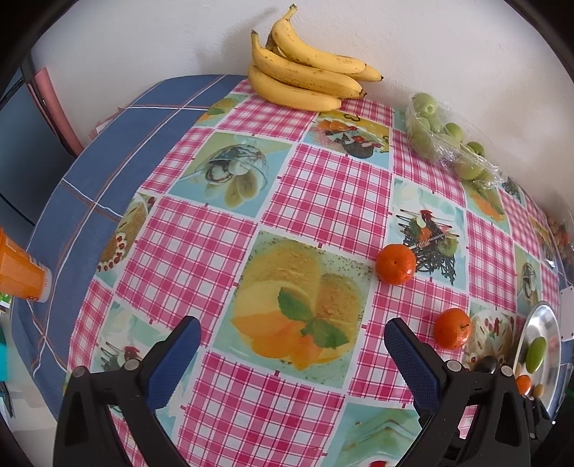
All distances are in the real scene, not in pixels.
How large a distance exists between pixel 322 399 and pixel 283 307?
87 millimetres

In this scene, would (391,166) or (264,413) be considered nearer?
(264,413)

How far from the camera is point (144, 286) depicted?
181 mm

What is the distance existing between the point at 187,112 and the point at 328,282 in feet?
1.16

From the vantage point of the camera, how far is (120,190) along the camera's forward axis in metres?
0.23

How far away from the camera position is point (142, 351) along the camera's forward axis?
15.7 cm

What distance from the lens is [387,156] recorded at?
257mm

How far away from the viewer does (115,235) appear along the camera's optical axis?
20.0 centimetres

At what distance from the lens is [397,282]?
0.579 feet

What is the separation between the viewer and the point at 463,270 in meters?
0.20

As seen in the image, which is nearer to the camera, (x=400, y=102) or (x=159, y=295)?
(x=159, y=295)

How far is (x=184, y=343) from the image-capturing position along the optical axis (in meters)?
0.09

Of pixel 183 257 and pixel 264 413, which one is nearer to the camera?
pixel 264 413

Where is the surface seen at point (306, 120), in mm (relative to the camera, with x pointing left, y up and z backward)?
(-23, 195, -282)

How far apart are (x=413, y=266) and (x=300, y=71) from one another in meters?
0.30

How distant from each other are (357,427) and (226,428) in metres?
0.11

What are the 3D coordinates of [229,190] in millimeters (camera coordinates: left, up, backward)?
(66, 68, -226)
